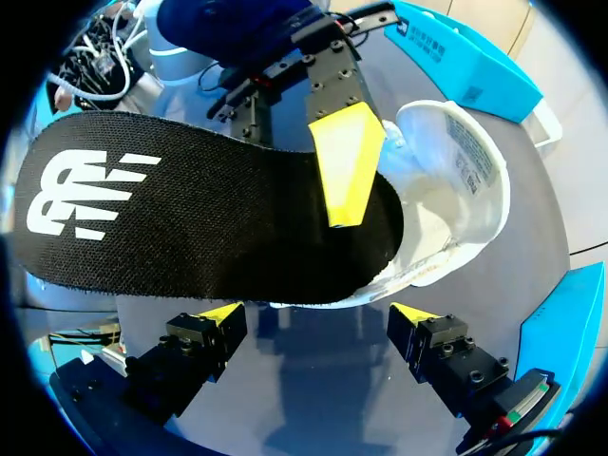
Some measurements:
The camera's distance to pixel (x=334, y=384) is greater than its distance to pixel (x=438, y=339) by eleven centimetres.
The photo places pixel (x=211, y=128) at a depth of twenty-five centimetres.
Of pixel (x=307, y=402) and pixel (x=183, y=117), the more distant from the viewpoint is pixel (x=183, y=117).
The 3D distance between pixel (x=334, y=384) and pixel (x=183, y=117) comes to forty-eight centimetres.
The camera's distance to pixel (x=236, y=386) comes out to seventeen centimetres.
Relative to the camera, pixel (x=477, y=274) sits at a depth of nineteen centimetres.
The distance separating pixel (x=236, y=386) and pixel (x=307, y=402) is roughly eight centimetres.
